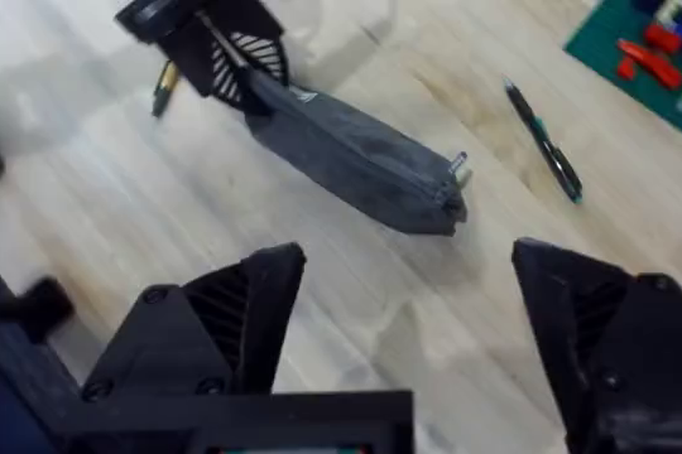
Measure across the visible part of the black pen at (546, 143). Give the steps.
Physical size ~ 14.1 cm
Opposite edges: (506, 79), (581, 199)
Size in pixels = sqrt((581 - 506)**2 + (199 - 79)**2) = 142 px
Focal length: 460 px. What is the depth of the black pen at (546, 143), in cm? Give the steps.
Depth = focal length * physical size / size in pixels = 460 * 14.1 / 142 = 45.7 cm
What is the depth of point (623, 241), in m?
0.436
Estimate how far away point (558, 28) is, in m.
0.476
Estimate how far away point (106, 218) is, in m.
0.471
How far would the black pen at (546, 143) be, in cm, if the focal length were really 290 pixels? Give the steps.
Depth = focal length * physical size / size in pixels = 290 * 14.1 / 142 = 28.8 cm
